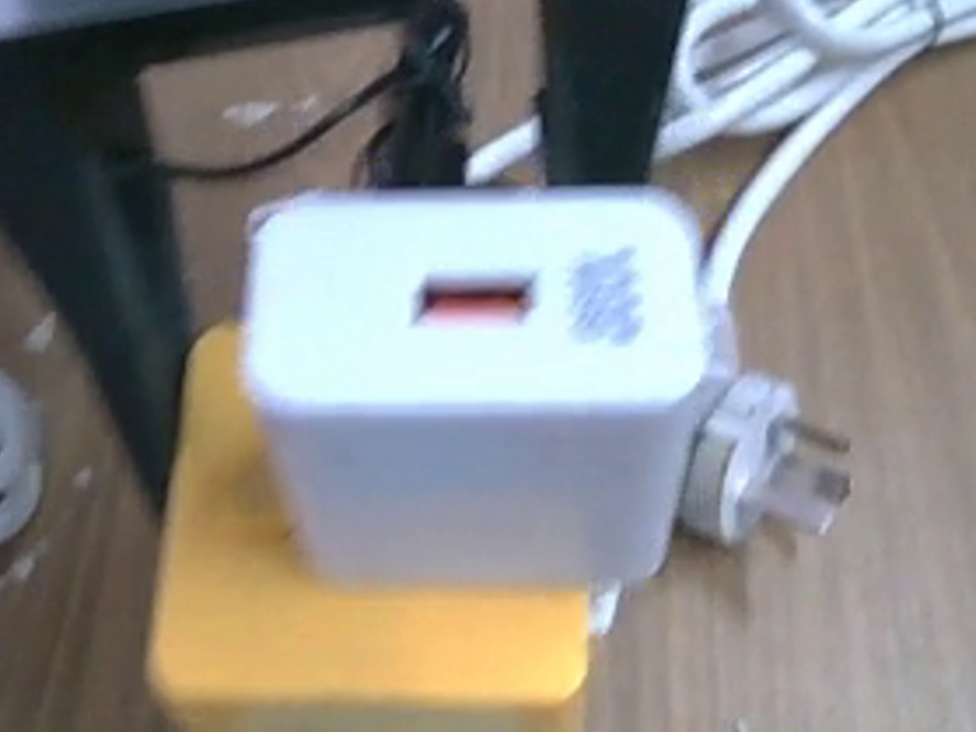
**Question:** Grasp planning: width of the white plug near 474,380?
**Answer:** 2 in

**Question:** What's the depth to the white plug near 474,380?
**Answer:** 6 in

